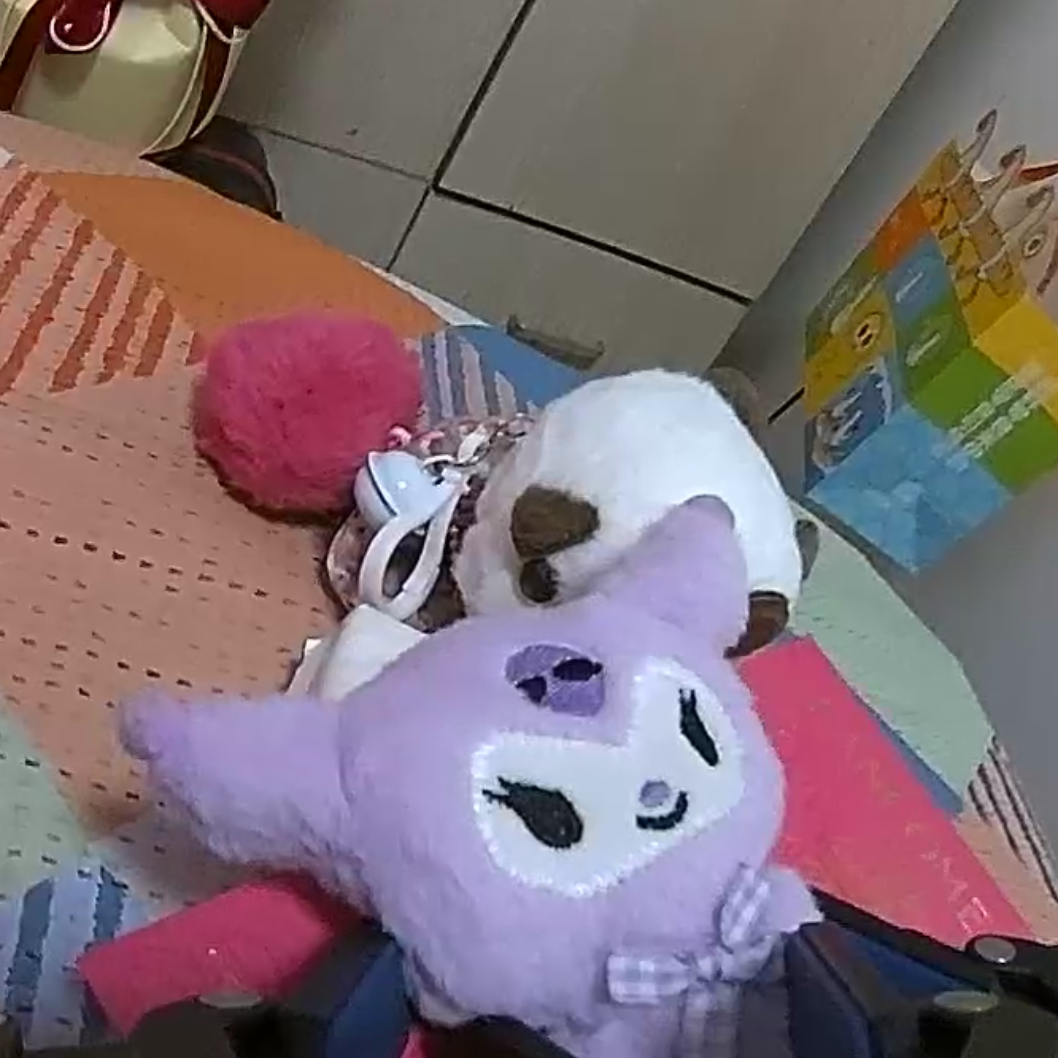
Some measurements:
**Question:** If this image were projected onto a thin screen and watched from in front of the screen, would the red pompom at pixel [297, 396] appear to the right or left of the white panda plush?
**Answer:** left

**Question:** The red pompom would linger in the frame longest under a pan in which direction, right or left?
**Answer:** left

